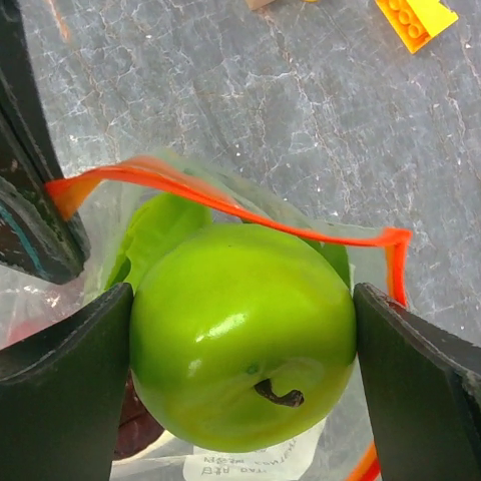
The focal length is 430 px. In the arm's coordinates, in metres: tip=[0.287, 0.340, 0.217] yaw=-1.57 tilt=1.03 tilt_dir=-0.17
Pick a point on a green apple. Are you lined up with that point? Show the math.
Green apple: pixel (228, 331)
Where the gripper would land, going straight down: (245, 290)
Offset right in the image ≈ -0.013 m
Offset up in the image ≈ -0.011 m
Image right, in the arm's axes = (cos(yaw), sin(yaw)) = (cos(-1.57), sin(-1.57)) = (0.001, -1.000)
Image up, in the arm's axes = (-sin(yaw), cos(yaw)) = (1.000, 0.001)
Move = offset right × image right + offset up × image up = -0.013 × (0.001, -1.000) + (-0.011) × (1.000, 0.001) = (-0.011, 0.013) m
New position = tip + move = (0.287, 0.340) + (-0.011, 0.013) = (0.276, 0.353) m
Length of the move = √((-0.011)² + 0.013²) = 0.017 m
Lined up (within 0.02 m)? 0.017 < 0.02, so yes
